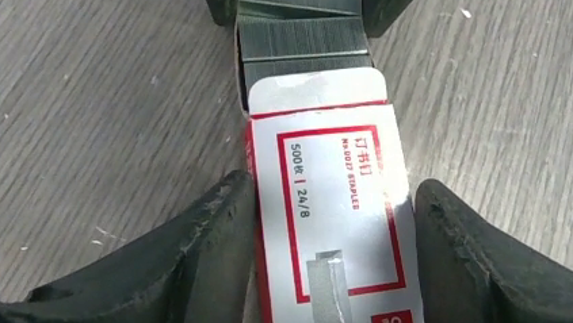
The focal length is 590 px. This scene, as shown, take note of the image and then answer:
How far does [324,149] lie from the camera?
15.0 centimetres

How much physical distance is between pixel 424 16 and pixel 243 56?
0.204 ft

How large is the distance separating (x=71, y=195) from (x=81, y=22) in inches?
1.98

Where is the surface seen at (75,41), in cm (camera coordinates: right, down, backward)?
(-5.9, -3.4, -16.8)

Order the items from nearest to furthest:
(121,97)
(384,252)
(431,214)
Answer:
(431,214), (384,252), (121,97)

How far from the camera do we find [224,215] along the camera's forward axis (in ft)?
0.361

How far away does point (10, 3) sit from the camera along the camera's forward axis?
0.169 m

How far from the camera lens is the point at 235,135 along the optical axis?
0.539ft

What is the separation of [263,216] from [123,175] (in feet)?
0.132

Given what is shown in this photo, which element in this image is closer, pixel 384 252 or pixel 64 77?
pixel 384 252

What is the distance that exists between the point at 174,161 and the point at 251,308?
0.143 ft

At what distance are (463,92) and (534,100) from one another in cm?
2.3

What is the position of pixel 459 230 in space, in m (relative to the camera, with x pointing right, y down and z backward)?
(0.029, 0.012, -0.097)

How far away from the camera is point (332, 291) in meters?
0.141

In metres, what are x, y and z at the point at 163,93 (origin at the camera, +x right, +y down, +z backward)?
(-0.034, -0.019, -0.166)

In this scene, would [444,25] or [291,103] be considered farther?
[444,25]

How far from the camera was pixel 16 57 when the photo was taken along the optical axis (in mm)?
165

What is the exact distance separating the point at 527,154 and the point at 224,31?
9.8 centimetres

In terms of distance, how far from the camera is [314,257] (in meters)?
0.143

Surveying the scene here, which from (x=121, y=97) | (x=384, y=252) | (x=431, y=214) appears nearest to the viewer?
(x=431, y=214)

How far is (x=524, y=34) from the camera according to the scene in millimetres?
183

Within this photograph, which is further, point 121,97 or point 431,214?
point 121,97

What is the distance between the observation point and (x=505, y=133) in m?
0.172
